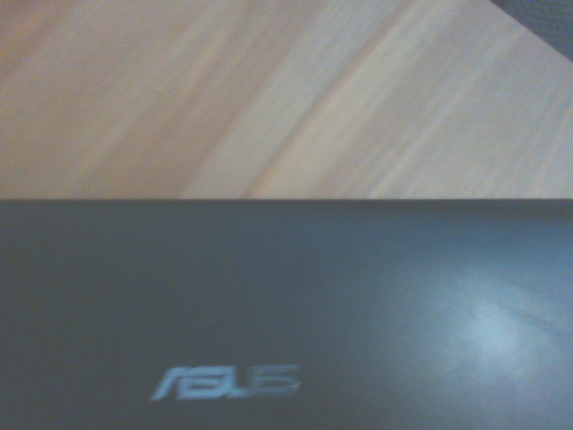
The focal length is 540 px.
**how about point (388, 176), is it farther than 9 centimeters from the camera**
yes

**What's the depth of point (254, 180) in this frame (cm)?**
19.9 centimeters

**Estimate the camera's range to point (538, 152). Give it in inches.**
8.7 inches

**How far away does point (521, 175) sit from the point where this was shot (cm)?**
21.8 centimeters

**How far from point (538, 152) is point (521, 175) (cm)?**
1.3 centimeters

